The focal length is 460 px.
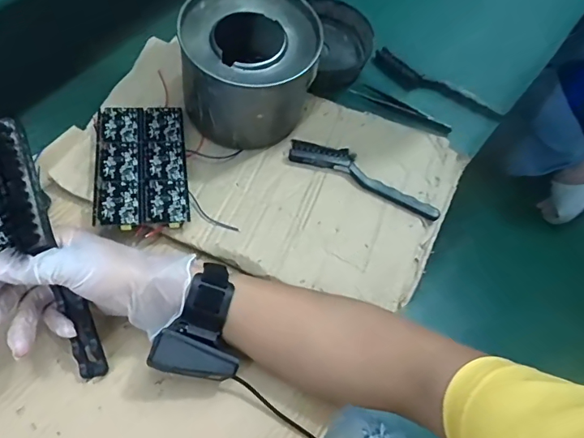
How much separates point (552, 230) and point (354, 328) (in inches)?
57.00

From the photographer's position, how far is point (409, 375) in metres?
0.372

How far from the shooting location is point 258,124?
0.480 metres

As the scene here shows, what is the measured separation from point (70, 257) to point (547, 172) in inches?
55.82

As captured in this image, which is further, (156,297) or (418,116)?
(418,116)

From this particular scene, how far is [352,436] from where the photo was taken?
599 millimetres

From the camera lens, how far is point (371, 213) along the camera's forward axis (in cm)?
50.1

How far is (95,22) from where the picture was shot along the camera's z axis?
729mm

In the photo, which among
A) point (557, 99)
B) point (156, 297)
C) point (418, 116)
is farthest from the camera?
point (557, 99)

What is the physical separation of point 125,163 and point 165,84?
13.0 cm

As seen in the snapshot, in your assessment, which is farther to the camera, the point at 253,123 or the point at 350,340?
the point at 253,123

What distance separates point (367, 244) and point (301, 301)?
12.5cm

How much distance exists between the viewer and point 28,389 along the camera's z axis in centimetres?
37.4

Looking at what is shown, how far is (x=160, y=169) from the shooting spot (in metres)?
0.469

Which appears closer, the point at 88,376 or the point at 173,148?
the point at 88,376

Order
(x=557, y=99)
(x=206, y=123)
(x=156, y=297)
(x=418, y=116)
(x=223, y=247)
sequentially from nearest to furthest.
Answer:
(x=156, y=297)
(x=223, y=247)
(x=206, y=123)
(x=418, y=116)
(x=557, y=99)

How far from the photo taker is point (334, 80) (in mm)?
577

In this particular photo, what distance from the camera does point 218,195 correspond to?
0.484 m

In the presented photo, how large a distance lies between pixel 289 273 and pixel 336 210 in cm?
9.0

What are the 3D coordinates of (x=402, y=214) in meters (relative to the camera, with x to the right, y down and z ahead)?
(0.115, -0.005, 0.503)

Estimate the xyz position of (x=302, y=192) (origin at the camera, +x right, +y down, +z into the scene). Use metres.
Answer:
(0.011, -0.028, 0.504)

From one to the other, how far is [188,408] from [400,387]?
176 mm

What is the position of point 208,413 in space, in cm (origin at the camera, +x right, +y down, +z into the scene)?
(-7.1, 16.6, 38.8)
